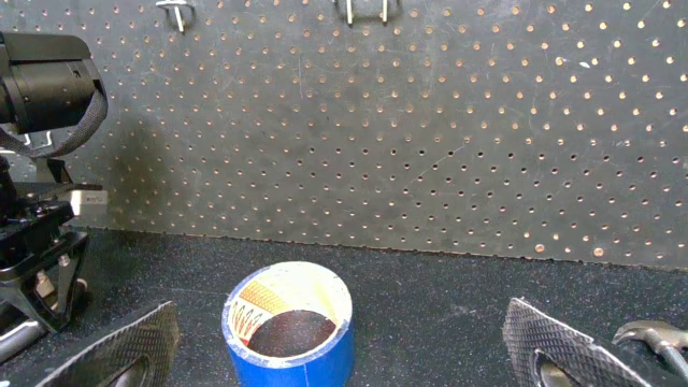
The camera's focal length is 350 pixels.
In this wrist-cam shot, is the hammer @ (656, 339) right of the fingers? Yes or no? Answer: yes
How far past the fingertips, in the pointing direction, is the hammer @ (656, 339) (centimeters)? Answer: 9cm
